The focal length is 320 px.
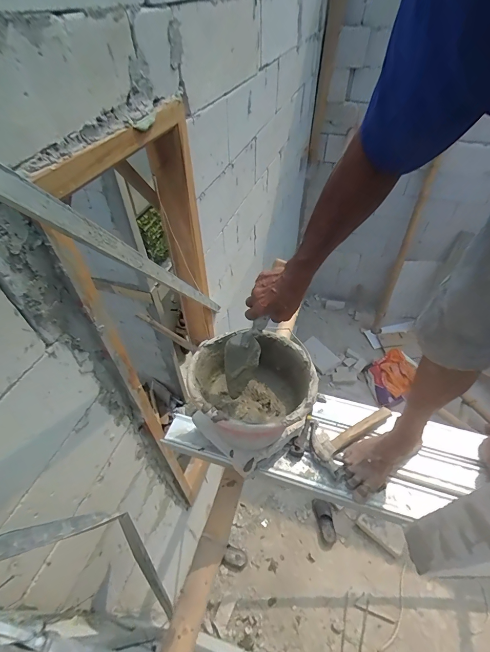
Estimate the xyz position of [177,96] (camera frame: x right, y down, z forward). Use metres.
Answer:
(-0.158, -0.535, 0.747)

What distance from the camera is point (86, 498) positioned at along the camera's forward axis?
0.782m

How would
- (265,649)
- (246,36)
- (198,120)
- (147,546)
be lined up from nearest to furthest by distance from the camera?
1. (198,120)
2. (246,36)
3. (147,546)
4. (265,649)

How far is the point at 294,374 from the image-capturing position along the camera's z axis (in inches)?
27.45

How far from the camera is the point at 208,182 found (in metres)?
1.012

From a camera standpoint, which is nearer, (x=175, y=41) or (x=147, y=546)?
(x=175, y=41)

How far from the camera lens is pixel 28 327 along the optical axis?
512 millimetres

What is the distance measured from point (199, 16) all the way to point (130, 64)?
37.0 centimetres

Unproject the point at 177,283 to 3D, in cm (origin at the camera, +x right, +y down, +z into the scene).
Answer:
(-16.8, -10.6, 79.3)

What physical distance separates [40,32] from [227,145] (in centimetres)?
72.1

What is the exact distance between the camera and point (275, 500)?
7.394ft

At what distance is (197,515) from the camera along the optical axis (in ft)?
6.698

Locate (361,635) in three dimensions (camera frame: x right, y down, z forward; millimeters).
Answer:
(662, 1770, 1826)

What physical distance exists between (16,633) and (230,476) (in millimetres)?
447

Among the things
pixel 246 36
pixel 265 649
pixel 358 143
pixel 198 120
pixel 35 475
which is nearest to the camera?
pixel 358 143

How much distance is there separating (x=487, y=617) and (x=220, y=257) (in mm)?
2559

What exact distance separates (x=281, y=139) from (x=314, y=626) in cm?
278.9

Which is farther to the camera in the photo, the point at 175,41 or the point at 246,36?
the point at 246,36

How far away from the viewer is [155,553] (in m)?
1.378

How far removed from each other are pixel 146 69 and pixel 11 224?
44.0cm

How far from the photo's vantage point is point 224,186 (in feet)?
3.766

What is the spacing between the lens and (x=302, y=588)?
198.0 centimetres

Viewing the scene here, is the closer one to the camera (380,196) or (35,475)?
(380,196)
